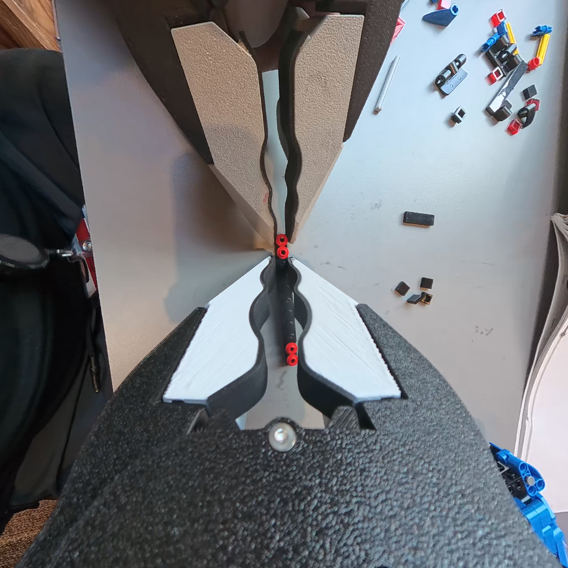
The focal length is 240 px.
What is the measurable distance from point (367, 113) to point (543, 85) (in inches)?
6.23

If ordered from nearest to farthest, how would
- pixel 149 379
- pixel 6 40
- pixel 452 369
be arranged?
pixel 149 379
pixel 452 369
pixel 6 40

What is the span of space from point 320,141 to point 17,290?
0.210 metres

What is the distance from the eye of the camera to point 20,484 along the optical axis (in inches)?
8.07

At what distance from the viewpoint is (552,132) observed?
19.7 centimetres

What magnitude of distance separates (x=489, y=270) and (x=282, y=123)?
19.9cm

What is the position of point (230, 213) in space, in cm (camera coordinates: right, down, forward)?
(-3.5, -4.5, 15.3)

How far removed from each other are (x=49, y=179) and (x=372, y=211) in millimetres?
284

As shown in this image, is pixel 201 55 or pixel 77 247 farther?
pixel 77 247

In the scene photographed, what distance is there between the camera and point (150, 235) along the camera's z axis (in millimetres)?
145

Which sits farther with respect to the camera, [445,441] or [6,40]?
[6,40]

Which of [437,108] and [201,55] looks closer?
[201,55]

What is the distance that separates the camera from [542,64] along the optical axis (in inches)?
7.50

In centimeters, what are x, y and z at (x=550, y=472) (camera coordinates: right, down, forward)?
(24.5, 17.3, 21.9)

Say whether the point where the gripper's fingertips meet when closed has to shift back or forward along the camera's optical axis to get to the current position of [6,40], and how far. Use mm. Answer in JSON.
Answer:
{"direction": "forward", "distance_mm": 430}

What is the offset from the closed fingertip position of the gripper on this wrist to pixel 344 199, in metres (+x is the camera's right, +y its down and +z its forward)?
(0.043, -0.045, 0.014)

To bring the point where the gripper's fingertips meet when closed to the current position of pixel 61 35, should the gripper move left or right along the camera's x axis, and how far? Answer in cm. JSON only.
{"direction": "left", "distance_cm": 12.0}

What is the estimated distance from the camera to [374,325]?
0.087 metres

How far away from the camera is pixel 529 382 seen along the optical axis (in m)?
0.207

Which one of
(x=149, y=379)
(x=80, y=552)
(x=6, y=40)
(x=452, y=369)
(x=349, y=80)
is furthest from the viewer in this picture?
(x=6, y=40)

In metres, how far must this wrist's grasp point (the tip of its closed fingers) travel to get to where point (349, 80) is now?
0.092

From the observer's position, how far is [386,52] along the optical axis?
8.9 cm

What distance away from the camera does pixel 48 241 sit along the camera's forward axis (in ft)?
0.632

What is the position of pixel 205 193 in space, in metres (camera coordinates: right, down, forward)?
(-0.049, -0.057, 0.149)

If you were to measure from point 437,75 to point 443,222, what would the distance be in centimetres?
10.5

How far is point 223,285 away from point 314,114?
10.4 centimetres

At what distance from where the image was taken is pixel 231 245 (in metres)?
0.154
